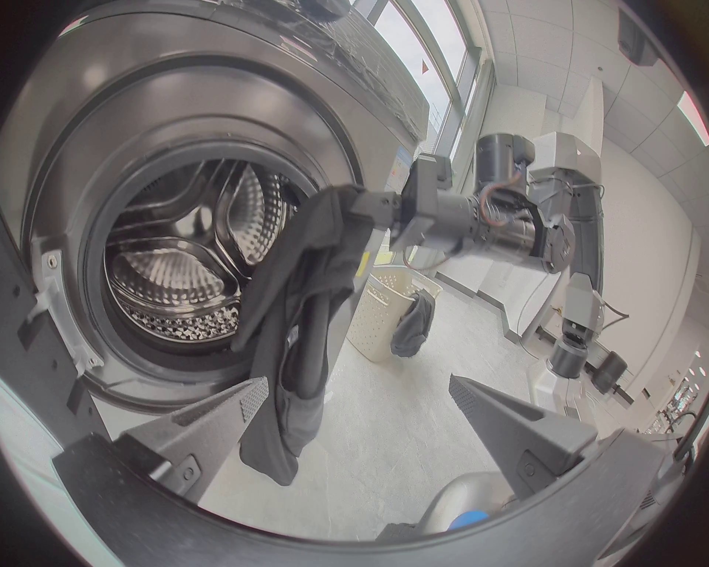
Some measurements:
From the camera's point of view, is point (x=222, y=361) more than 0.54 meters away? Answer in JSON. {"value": false}
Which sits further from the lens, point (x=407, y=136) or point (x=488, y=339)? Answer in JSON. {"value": "point (x=488, y=339)"}
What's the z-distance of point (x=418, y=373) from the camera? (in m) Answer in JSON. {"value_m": 0.817}
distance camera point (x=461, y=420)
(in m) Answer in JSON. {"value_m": 0.618}
